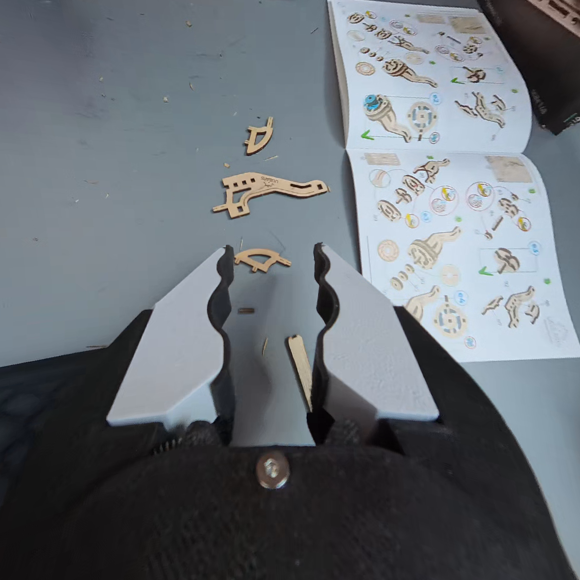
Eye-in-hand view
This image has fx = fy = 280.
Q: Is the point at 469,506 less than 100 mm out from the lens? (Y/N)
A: Y
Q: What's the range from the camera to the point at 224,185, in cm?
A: 18.4 cm
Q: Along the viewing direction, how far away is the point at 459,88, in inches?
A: 8.1 in
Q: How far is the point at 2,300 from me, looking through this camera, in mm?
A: 154 mm
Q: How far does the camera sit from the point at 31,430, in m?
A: 0.130 m
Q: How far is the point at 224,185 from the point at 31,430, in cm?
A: 16.4 cm
